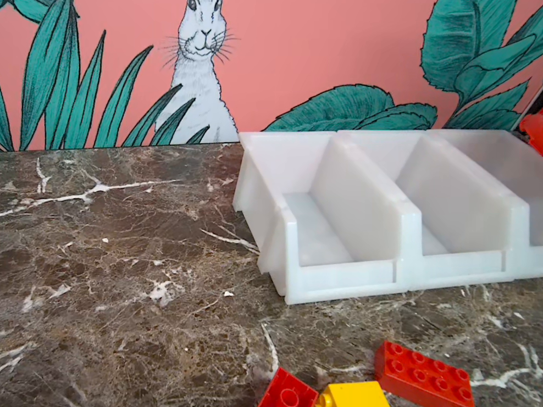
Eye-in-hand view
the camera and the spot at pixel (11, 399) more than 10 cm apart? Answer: yes
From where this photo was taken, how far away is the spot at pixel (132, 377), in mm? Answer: 259 mm
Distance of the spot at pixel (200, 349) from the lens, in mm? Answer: 294 mm
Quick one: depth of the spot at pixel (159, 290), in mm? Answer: 325 mm
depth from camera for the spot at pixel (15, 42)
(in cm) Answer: 38.8 cm
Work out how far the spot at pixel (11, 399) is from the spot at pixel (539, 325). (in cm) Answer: 47.9 cm
